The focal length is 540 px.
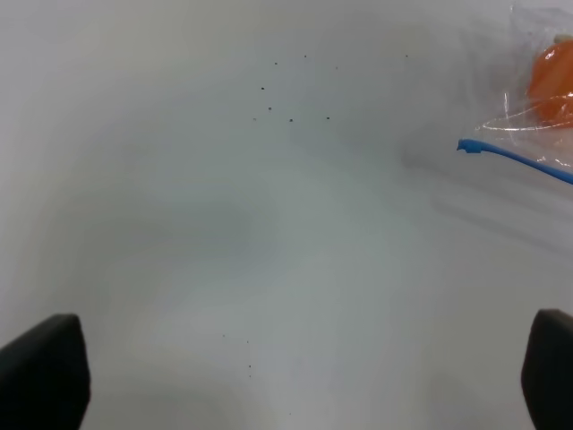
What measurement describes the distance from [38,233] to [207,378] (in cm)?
17.3

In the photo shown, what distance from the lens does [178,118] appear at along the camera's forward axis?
1.564 feet

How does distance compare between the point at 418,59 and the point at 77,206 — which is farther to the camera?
the point at 418,59

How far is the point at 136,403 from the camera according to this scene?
349 millimetres

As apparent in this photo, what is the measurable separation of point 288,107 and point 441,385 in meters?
0.26

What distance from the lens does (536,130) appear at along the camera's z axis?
475 millimetres

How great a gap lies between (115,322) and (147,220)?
8.2 centimetres

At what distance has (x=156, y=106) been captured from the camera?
484mm

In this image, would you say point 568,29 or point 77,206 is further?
point 568,29

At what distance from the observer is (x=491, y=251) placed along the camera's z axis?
41.1 cm

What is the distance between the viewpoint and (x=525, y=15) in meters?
0.56

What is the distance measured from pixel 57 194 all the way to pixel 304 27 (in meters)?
0.28

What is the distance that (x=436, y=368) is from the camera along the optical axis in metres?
0.36

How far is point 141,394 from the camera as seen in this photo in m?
0.35

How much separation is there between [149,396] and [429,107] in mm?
330

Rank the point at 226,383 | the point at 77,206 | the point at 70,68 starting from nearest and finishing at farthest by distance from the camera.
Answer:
the point at 226,383
the point at 77,206
the point at 70,68

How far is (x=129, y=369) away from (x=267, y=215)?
149 millimetres

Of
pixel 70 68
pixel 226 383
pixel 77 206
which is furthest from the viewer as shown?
pixel 70 68

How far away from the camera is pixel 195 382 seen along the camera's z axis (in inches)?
14.02

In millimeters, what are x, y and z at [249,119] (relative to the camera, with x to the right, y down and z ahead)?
(-32, -81, 477)

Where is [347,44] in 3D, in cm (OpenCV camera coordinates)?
(6.0, -16.2, 53.1)

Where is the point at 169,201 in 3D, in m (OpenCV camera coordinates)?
(-0.092, -0.008, 0.431)
